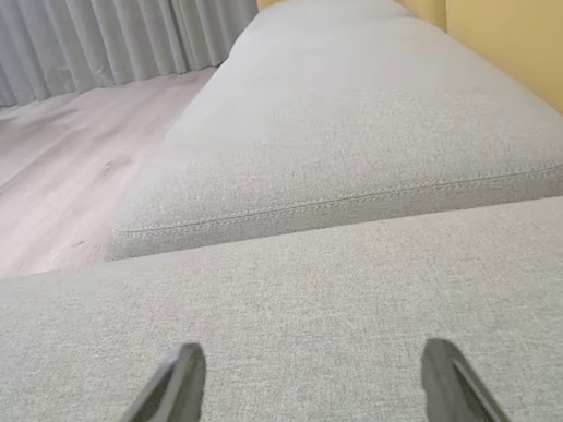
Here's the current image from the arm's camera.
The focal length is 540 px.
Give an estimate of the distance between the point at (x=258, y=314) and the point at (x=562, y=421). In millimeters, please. Looks like 159 mm.
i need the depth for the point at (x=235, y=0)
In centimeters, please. It's about 355.2 cm away.
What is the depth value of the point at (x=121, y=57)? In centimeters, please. Roughly 372.5 cm.
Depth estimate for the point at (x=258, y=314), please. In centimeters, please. Depth: 28.9 cm.
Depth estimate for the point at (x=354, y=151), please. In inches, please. 23.4 in, roughly.
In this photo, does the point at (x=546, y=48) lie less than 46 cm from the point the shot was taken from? No.
